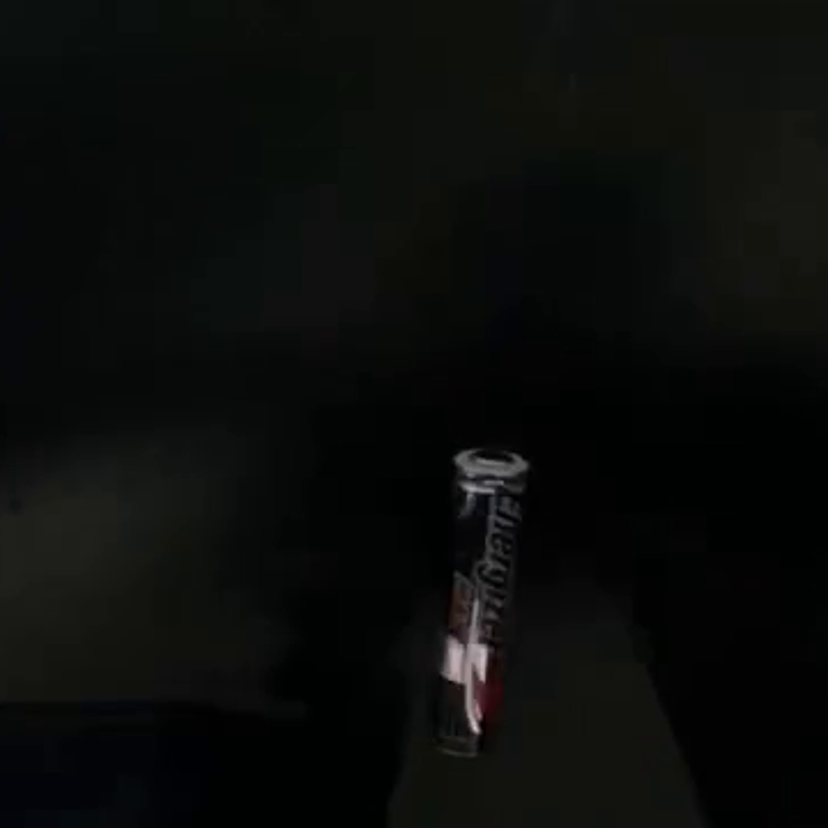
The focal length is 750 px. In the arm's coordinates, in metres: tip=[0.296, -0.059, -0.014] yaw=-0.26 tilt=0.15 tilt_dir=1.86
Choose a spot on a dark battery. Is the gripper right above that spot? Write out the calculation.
Dark battery: at (491, 633)
Going straight down, the gripper lands at: (522, 550)
Offset right in the image ≈ -0.004 m
Offset up in the image ≈ -0.007 m
Image right, in the arm's axes = (cos(yaw), sin(yaw)) = (cos(-0.26), sin(-0.26)) = (0.966, -0.257)
Image up, in the arm's axes = (-sin(yaw), cos(yaw)) = (0.257, 0.966)
Move = offset right × image right + offset up × image up = -0.004 × (0.966, -0.257) + (-0.007) × (0.257, 0.966) = (-0.006, -0.006) m
Goal = tip + move = (0.296, -0.059) + (-0.006, -0.006) = (0.290, -0.065) m
Length of the move = √((-0.006)² + (-0.006)²) = 0.008 m
Lined up (within 0.02 m)? 0.008 < 0.02, so yes
